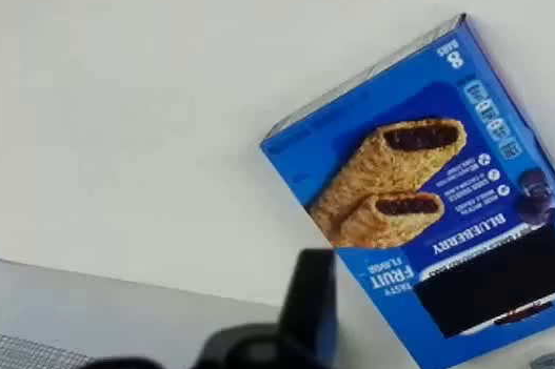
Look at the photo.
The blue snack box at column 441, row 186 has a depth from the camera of 46 cm.
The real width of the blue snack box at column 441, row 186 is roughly 15 cm.
